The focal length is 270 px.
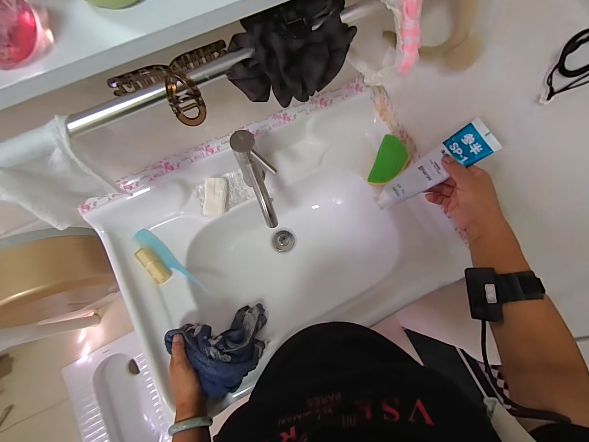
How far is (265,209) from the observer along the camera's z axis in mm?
513

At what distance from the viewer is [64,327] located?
119.1 cm

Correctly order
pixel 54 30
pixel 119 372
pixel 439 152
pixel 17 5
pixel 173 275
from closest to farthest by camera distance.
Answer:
1. pixel 17 5
2. pixel 54 30
3. pixel 439 152
4. pixel 173 275
5. pixel 119 372

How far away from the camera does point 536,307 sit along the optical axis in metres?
0.346

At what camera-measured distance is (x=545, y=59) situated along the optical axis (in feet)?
1.047

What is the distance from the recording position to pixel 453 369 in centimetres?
121.6

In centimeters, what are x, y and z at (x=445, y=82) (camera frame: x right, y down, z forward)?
(25.8, -23.6, 45.8)

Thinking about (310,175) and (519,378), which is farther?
(310,175)

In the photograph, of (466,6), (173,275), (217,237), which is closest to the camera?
(466,6)

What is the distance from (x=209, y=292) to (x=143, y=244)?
178 mm

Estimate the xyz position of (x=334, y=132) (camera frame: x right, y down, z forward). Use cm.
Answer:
(9.9, -21.8, 65.9)

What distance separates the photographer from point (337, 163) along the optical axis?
66.8cm

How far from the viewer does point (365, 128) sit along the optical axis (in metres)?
0.652

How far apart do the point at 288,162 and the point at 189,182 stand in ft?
0.759

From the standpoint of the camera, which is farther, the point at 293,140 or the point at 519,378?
the point at 293,140

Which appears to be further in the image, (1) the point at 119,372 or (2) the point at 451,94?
(1) the point at 119,372

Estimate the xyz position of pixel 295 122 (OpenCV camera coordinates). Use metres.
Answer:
(0.002, -0.218, 0.595)

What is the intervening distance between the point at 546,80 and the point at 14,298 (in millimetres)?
939

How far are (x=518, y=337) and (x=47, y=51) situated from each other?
57.5 centimetres

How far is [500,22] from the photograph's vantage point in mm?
345

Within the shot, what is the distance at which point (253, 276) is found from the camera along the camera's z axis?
2.271 feet

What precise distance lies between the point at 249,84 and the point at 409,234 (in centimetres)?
48.6

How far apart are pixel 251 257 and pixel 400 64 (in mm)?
530
